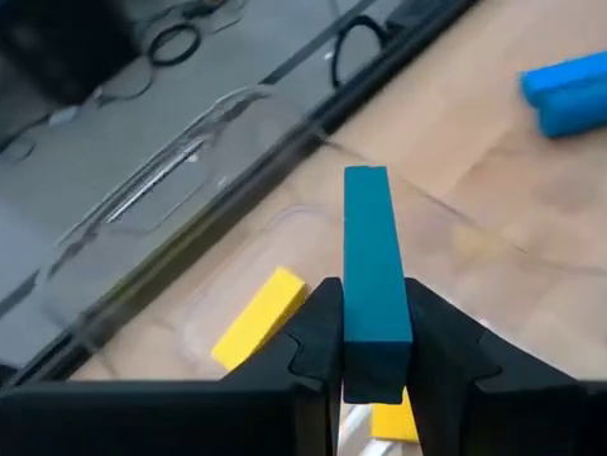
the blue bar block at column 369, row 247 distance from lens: 0.10 m.
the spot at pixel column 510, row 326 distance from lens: 0.24 m.
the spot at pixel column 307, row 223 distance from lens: 0.31 m.
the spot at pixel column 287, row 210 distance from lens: 0.33 m.
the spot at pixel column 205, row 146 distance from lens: 0.26 m.
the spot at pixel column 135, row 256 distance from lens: 0.32 m.
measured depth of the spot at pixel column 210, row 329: 0.29 m.
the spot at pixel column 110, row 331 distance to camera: 0.31 m.
